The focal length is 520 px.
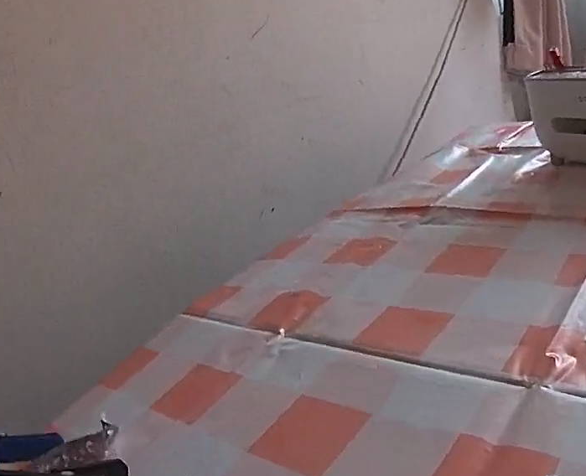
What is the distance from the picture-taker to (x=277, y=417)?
0.995 ft

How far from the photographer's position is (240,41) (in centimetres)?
75.6

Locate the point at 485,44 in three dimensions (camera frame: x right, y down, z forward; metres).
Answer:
(0.500, -0.560, 1.294)

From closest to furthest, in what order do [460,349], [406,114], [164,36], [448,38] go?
1. [460,349]
2. [164,36]
3. [406,114]
4. [448,38]

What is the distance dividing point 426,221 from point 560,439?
0.326m

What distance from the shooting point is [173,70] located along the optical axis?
68.1cm

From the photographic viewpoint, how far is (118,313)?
63.8cm

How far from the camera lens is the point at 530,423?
23.1 centimetres

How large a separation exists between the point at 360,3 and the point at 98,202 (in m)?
0.633

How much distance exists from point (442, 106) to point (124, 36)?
2.503 ft

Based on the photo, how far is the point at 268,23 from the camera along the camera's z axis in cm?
79.0

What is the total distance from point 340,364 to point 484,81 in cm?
118.3

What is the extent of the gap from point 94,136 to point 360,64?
0.533 m

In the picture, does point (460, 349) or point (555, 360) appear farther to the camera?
point (460, 349)

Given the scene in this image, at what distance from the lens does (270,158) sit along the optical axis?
0.807 m

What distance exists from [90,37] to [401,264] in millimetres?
481

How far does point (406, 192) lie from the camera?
2.051ft

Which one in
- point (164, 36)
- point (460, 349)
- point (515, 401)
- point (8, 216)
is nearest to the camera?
point (515, 401)

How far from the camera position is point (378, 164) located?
993 mm

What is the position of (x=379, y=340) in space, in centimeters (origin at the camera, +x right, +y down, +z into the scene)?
(6.0, 7.1, 34.8)

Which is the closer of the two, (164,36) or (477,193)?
(477,193)

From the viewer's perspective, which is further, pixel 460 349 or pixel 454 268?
pixel 454 268

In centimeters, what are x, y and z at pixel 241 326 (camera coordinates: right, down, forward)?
(-4.3, 7.3, 43.0)
